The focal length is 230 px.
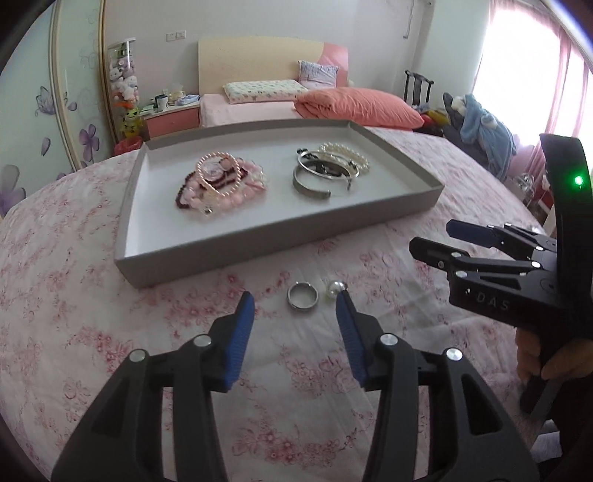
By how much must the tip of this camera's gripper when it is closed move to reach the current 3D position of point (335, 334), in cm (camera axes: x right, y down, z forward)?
(2.6, 2.5, 0.6)

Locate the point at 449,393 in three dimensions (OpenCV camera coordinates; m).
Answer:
(0.048, 0.047, 0.046)

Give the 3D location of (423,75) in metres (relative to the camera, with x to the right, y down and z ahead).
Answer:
(1.654, -2.165, 2.003)

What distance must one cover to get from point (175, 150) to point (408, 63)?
3321 millimetres

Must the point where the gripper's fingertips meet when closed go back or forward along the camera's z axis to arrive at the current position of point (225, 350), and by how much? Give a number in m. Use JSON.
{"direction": "back", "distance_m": 0.057}

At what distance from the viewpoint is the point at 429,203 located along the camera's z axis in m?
0.232

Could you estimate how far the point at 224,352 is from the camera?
0.239ft

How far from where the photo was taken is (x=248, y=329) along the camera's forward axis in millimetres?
102

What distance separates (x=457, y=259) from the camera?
0.117 metres

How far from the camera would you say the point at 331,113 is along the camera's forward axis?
1023mm

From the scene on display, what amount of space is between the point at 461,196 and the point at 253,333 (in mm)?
356

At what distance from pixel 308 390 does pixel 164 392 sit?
0.284 feet

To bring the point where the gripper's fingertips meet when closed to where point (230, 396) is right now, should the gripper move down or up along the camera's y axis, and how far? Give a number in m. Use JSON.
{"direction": "down", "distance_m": 0.052}

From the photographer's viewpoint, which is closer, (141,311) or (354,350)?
(354,350)

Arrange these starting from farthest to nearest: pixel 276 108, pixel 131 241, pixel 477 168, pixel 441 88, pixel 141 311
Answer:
pixel 441 88, pixel 276 108, pixel 477 168, pixel 131 241, pixel 141 311

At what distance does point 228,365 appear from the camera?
0.069 meters

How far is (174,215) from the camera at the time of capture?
193mm

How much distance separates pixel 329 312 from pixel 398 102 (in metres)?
1.493

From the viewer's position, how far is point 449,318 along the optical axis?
14.8cm

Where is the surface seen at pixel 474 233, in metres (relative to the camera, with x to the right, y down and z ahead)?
(0.168, -0.009, 0.166)

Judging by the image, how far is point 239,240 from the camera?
14.7cm

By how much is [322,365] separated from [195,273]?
107mm

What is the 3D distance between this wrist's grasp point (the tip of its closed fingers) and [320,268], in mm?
48

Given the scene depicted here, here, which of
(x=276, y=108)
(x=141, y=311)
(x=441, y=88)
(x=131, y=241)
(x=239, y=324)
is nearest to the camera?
(x=239, y=324)

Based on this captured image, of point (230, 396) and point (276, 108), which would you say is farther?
point (276, 108)

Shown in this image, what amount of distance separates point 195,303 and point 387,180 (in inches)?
10.34
